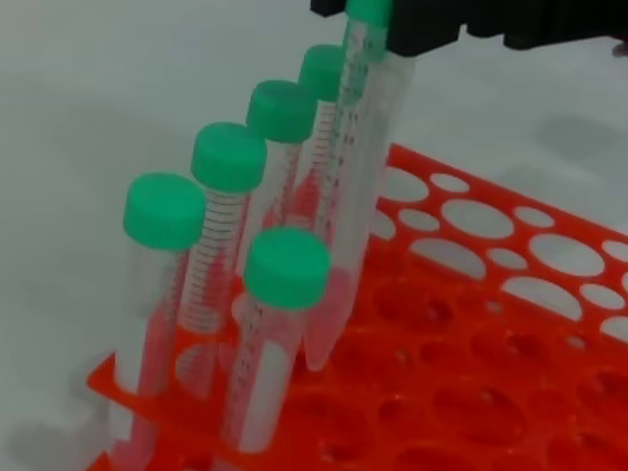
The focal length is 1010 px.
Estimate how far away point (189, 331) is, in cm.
31.7
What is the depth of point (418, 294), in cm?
36.2
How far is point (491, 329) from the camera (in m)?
0.35
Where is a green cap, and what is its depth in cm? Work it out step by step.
Position in the image: (286, 276)
Edges: (247, 260), (325, 275)
Apparent size = √((325 − 247)² + (275 − 260)²) = 79 px
Physical size ≈ 1.9 cm
Depth = focal length × physical size / apparent size = 1010 × 1.9 / 79 = 24.3 cm
